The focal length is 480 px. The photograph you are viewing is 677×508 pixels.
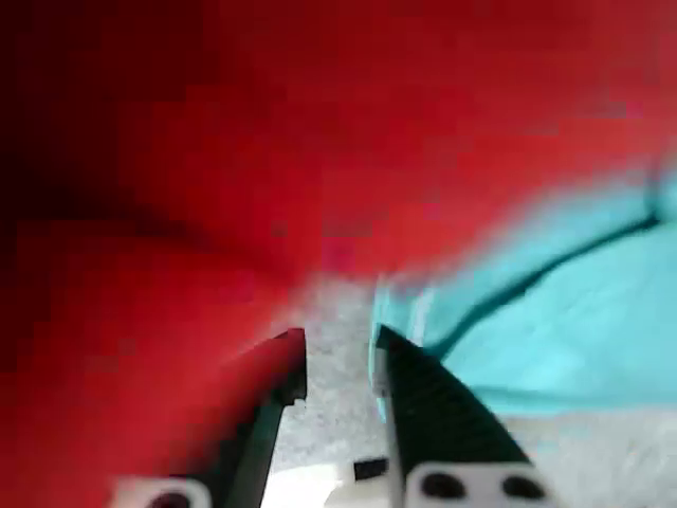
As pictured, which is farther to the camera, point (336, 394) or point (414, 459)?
point (336, 394)

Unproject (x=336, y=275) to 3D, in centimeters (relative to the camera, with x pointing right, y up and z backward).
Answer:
(0.3, -0.8, -15.5)

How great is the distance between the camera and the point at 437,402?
0.10m

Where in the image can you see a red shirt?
(160, 160)

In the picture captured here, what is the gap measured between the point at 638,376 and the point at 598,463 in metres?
0.12

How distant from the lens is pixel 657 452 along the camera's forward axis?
295 mm

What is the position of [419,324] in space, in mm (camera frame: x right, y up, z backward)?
(34, -27, -175)

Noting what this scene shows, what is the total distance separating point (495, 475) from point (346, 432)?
14.8cm

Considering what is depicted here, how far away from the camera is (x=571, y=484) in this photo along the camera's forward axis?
31.3cm

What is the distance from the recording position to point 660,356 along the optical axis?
7.86 inches

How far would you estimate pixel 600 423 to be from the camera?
0.25 m

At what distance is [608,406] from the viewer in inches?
9.34

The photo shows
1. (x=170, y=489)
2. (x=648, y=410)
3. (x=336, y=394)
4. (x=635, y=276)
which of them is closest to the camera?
(x=170, y=489)

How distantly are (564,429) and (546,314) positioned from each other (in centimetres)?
11.5

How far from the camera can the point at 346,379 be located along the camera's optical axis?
0.620 ft

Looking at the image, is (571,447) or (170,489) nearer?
(170,489)

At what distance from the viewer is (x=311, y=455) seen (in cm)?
22.7

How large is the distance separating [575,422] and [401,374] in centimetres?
18.9
